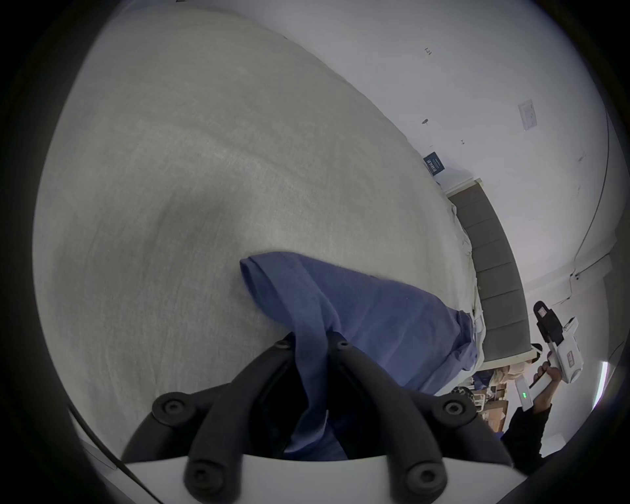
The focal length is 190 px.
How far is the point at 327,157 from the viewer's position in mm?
189

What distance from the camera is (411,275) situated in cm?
24.0

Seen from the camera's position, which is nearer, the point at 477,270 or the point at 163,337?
the point at 163,337

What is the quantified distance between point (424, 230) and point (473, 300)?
67.9cm

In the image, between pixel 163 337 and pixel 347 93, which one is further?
pixel 347 93

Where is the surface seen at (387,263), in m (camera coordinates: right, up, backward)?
(0.081, -0.013, -0.200)

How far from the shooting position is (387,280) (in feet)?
0.582

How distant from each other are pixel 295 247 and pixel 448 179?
1502 mm

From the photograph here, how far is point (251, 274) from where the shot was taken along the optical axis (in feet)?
0.314

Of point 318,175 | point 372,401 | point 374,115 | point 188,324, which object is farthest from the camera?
point 374,115

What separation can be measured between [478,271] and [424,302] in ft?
3.202

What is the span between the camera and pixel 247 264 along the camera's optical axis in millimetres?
96

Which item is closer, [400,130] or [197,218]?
[197,218]

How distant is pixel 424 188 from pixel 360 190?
0.466 meters

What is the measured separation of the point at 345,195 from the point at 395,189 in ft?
0.561

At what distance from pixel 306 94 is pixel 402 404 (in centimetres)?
34.8

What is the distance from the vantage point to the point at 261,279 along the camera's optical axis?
0.097 metres

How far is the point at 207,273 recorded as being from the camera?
8.4 cm

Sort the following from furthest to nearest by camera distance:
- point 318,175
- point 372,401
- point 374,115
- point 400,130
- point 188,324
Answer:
point 400,130 → point 374,115 → point 318,175 → point 188,324 → point 372,401

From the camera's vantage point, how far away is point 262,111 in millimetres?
146

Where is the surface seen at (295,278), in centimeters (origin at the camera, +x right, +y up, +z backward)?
(-1.1, -1.5, -10.4)

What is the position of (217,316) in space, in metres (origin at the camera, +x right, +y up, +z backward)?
(-0.049, -0.032, -0.081)

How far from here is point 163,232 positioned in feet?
0.240
